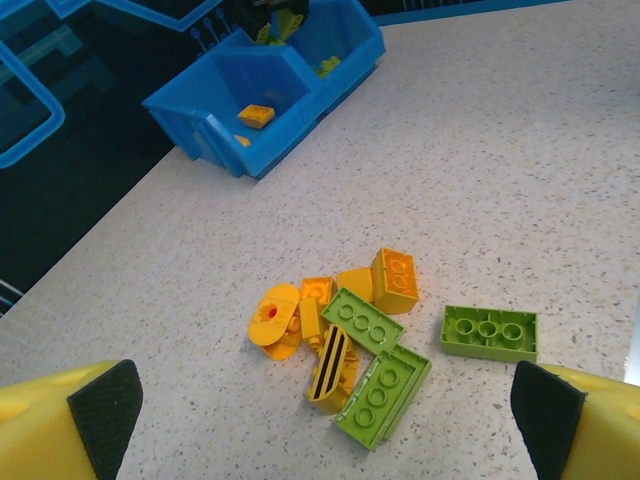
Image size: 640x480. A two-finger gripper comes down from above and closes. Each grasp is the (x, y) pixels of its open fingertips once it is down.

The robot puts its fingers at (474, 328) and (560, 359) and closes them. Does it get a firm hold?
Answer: No

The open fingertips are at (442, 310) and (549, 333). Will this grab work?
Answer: Yes

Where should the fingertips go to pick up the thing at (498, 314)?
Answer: [[486, 372], [491, 307]]

